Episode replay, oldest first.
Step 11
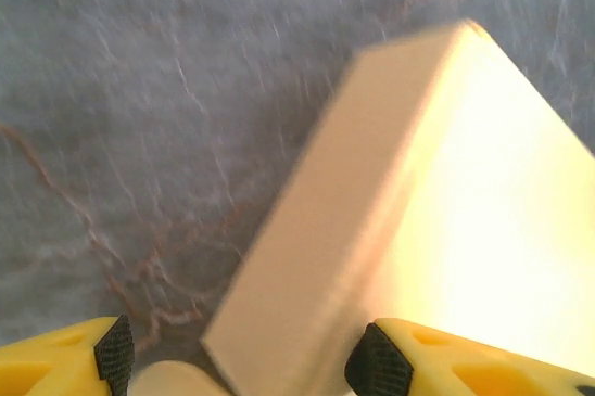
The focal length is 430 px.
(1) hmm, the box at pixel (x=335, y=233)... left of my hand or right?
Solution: right
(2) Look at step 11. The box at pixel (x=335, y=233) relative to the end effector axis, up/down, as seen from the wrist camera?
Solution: 0.019 meters up
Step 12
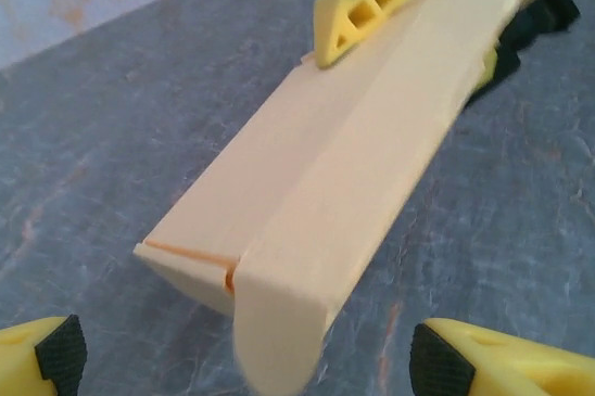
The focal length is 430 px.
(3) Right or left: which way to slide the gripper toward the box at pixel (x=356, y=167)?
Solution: right
